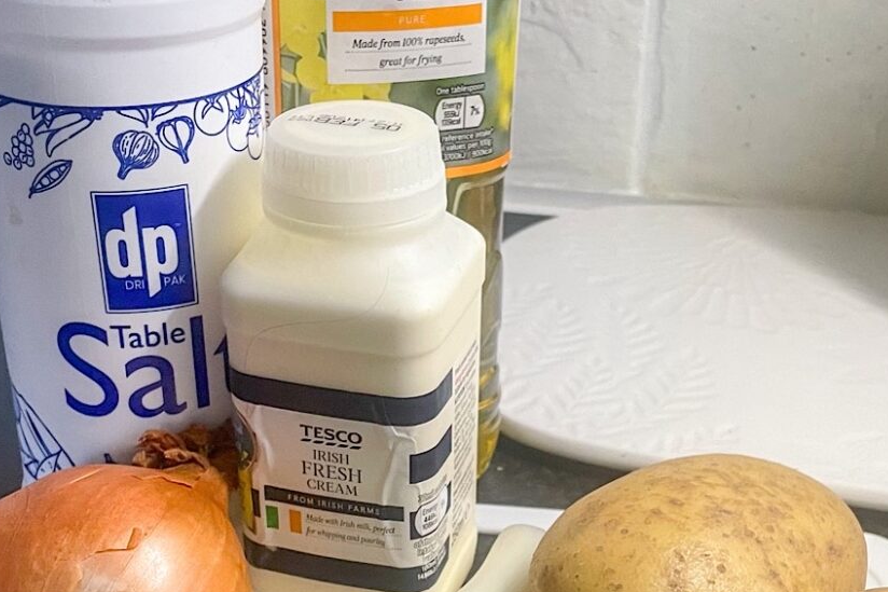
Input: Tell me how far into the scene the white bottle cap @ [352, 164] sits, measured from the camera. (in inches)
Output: approximately 17.9in
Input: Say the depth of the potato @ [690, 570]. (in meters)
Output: approximately 0.457m
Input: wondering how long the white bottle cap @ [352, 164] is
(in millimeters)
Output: approximately 44mm
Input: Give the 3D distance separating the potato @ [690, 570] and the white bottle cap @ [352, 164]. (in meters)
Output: approximately 0.127m
